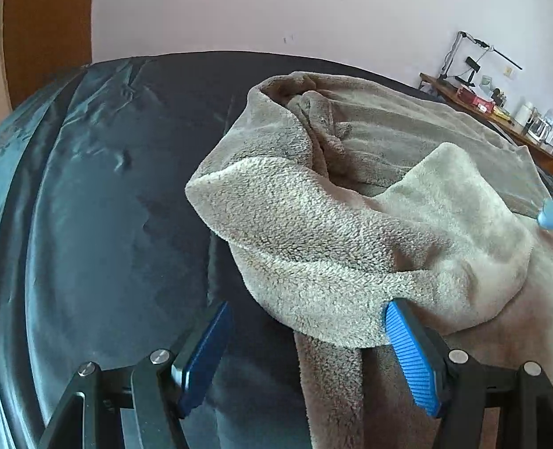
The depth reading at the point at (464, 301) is 11.0 centimeters.
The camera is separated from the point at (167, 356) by 7.3 centimeters.
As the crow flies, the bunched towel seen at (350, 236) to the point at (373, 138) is 17.3 centimeters.
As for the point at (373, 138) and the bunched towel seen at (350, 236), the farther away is the point at (373, 138).
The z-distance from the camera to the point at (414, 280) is 10.6 centimeters.
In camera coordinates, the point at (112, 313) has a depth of 12.6 centimeters.
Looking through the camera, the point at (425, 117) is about 33.5 centimeters away.
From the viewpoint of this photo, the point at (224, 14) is 112.6 centimeters away.
